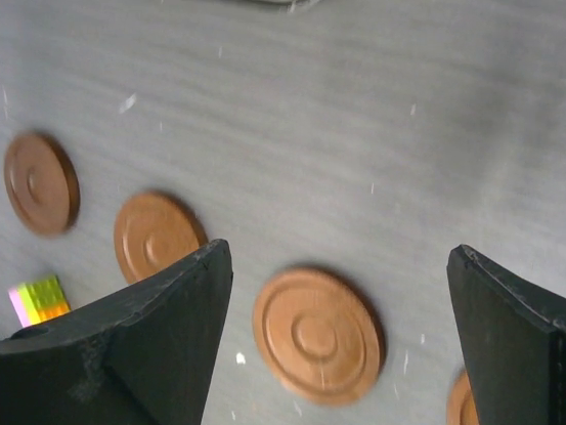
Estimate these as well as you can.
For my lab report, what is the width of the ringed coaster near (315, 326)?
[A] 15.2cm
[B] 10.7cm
B
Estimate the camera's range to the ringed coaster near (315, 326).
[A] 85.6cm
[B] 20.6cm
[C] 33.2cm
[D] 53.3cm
C
